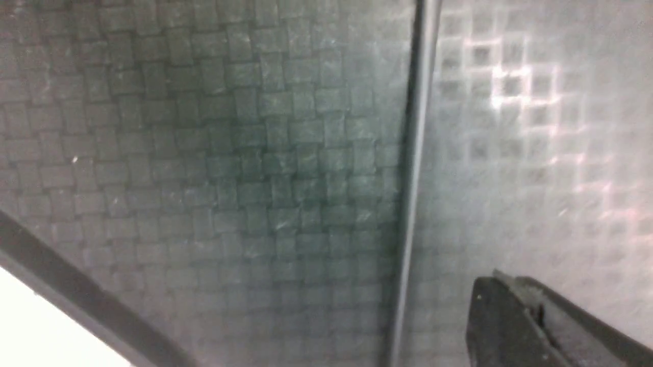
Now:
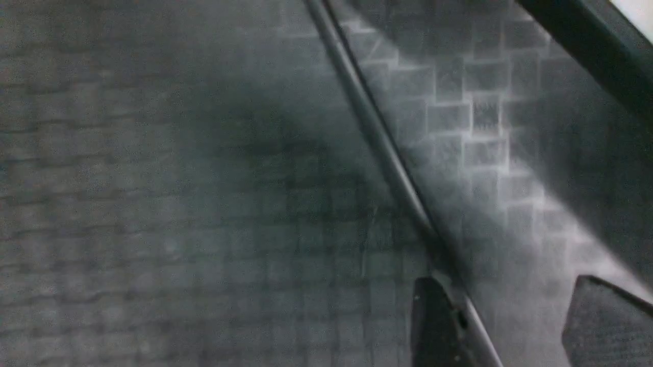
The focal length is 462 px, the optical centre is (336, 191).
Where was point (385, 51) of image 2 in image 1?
out of view
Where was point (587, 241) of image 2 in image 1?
out of view
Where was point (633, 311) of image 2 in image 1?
on the gripper
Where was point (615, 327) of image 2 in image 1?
on the gripper
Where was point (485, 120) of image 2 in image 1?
out of view
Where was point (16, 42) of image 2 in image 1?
out of view
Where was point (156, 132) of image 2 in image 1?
out of view
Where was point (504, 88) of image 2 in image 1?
out of view
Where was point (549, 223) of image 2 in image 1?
out of view
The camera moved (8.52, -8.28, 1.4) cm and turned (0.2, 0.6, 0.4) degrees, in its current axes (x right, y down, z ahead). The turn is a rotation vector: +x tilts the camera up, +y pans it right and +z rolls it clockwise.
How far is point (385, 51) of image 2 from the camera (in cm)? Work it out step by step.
Match in image 1: out of view, so can't triangulate
Depth ≈ 13.4 cm
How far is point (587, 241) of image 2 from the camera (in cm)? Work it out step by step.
Match in image 1: out of view, so can't triangulate
Depth ≈ 14.5 cm
